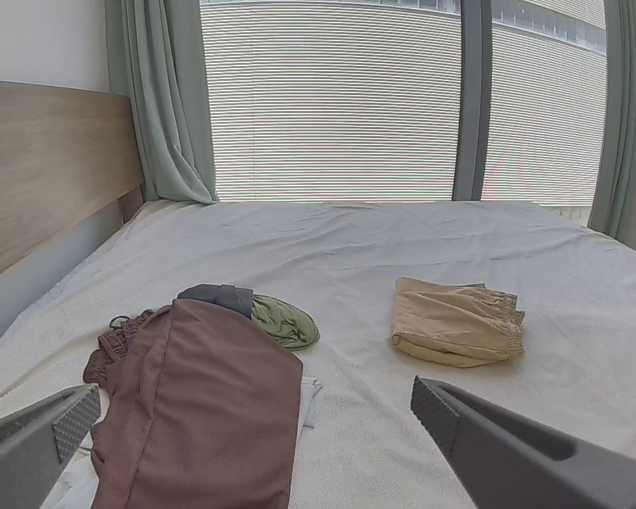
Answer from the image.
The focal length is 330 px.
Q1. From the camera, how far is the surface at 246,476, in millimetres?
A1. 316

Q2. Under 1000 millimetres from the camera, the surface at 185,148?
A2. No.

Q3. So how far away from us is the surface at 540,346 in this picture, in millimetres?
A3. 585

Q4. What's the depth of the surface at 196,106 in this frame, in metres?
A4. 1.22

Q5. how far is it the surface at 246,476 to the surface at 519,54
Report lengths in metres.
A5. 2.03

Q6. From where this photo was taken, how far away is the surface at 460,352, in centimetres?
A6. 54

